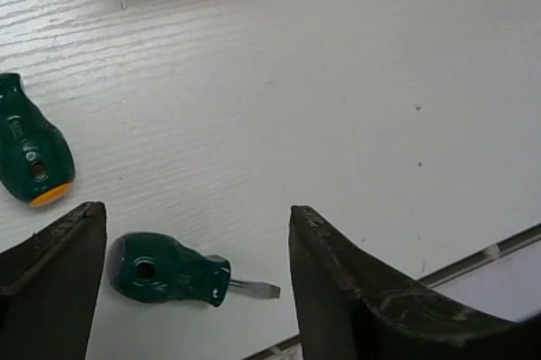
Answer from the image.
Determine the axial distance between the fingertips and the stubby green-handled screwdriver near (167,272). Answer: 3.8 cm
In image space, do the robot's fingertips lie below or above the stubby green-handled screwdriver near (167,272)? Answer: above
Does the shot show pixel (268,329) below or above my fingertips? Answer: below
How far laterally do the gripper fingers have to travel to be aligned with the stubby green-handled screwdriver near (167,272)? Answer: left: 1.7 cm
